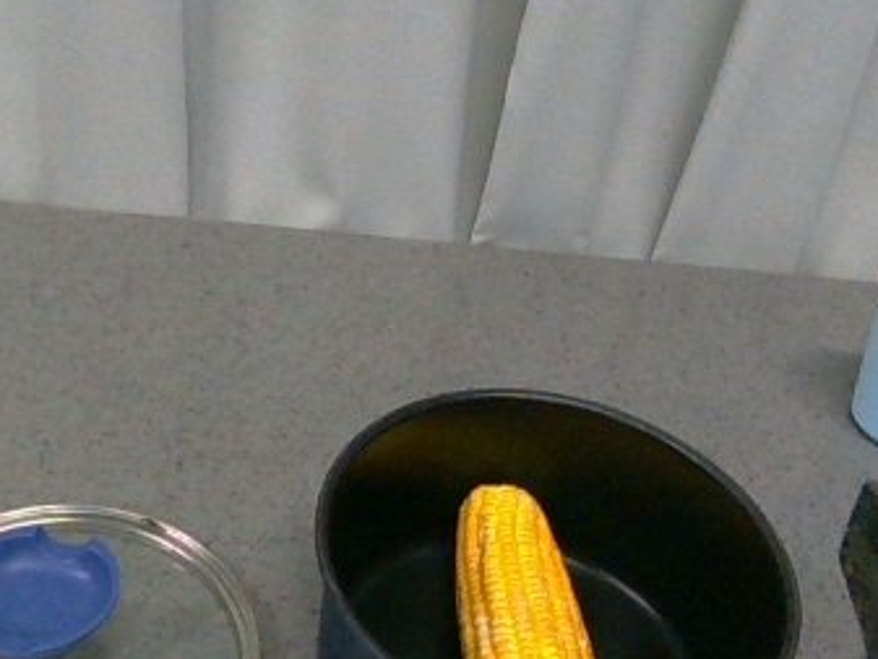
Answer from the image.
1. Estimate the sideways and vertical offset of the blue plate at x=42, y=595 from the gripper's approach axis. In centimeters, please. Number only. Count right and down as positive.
-10.7, +21.2
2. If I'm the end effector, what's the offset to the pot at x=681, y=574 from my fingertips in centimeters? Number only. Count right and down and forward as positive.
+14.2, +23.2, +23.5
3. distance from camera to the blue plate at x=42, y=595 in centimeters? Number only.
38.4
